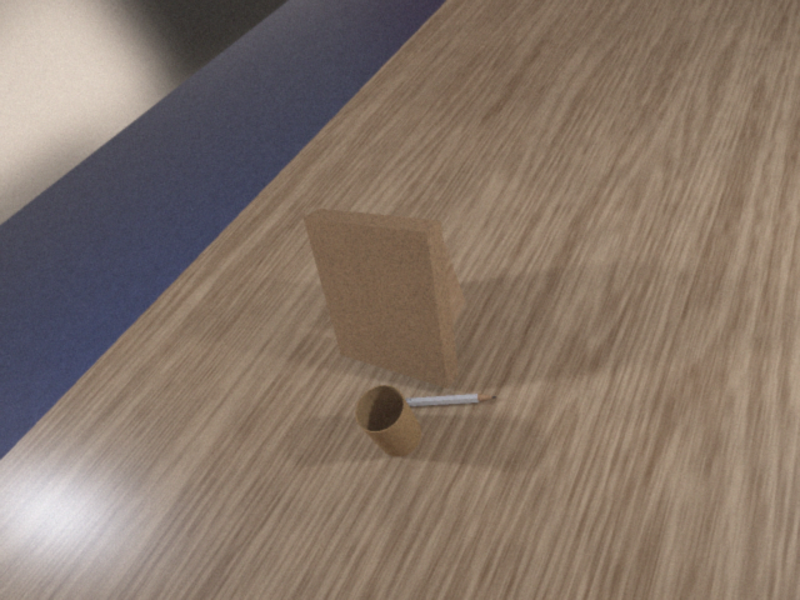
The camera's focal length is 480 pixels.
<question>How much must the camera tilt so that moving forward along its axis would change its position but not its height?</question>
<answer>45 deg.</answer>
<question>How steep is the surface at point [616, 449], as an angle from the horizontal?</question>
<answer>0 deg.</answer>
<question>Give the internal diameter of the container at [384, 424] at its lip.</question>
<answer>41 millimetres.</answer>
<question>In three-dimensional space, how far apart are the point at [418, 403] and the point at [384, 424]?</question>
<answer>36 millimetres.</answer>
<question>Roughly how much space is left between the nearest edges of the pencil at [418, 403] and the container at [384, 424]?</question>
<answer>6 millimetres.</answer>
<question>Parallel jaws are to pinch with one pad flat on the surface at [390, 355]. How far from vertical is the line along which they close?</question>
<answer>71 deg.</answer>
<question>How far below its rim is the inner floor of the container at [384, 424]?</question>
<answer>45 millimetres.</answer>
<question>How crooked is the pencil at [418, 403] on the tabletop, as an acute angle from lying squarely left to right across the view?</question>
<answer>7 deg.</answer>
